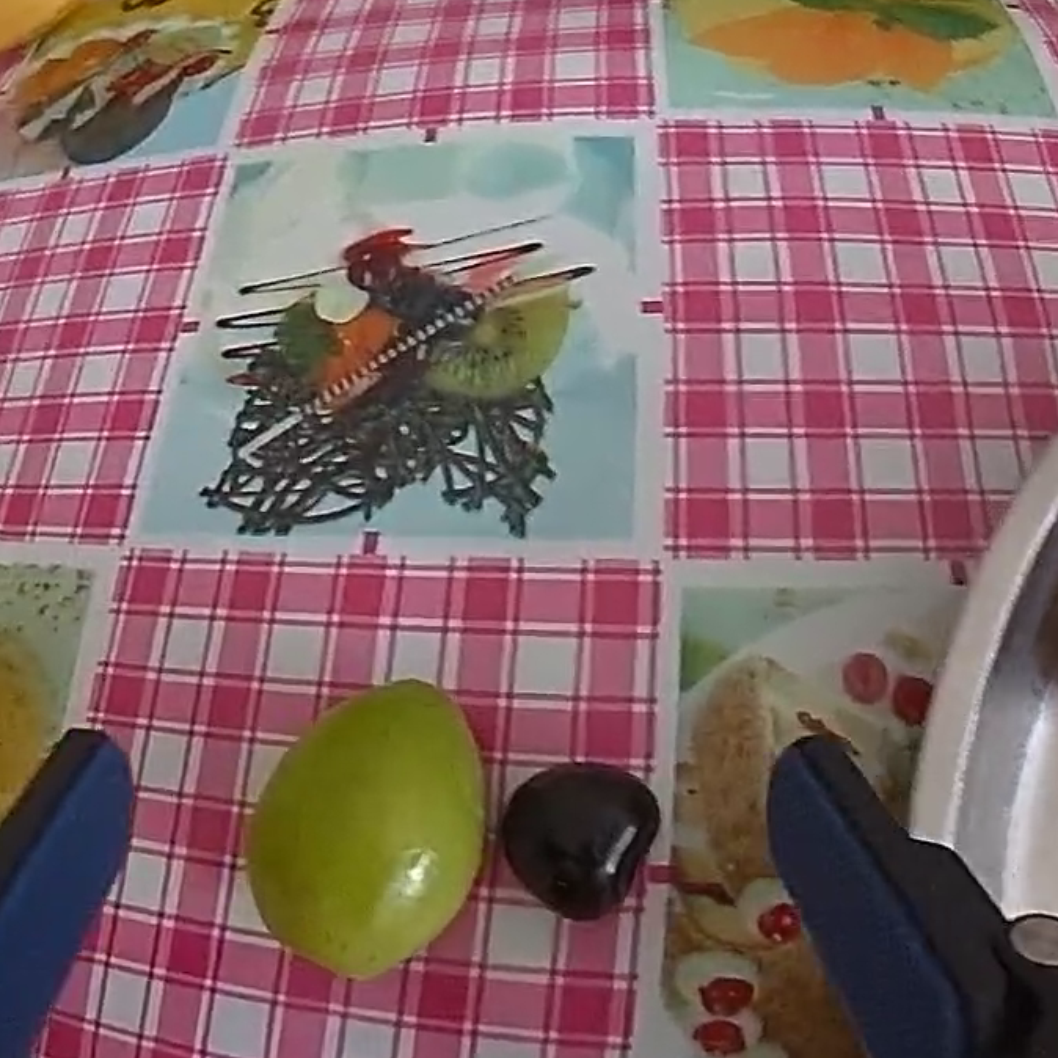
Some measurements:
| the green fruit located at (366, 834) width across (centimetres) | 4 |
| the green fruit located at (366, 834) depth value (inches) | 6 |
